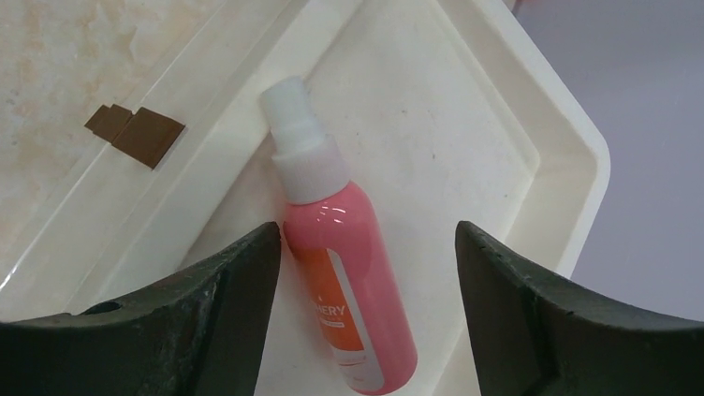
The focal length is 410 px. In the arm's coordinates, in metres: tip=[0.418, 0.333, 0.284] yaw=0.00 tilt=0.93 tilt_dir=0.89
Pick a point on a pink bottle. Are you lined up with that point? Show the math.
Pink bottle: pixel (331, 229)
Where the gripper would land if lowered straight down: (366, 236)
Error right in the image ≈ -0.018 m
Error up in the image ≈ 0.007 m
Image right, in the arm's axes = (cos(yaw), sin(yaw)) = (cos(0.00), sin(0.00)) = (1.000, 0.000)
Image up, in the arm's axes = (-sin(yaw), cos(yaw)) = (0.000, 1.000)
Move = error right × image right + error up × image up = -0.018 × (1.000, 0.000) + 0.007 × (0.000, 1.000) = (-0.018, 0.007) m
Goal = tip + move = (0.418, 0.333) + (-0.018, 0.007) = (0.400, 0.340) m
Length of the move = √((-0.018)² + 0.007²) = 0.019 m
Lined up (within 0.02 m)? 0.019 < 0.02, so yes
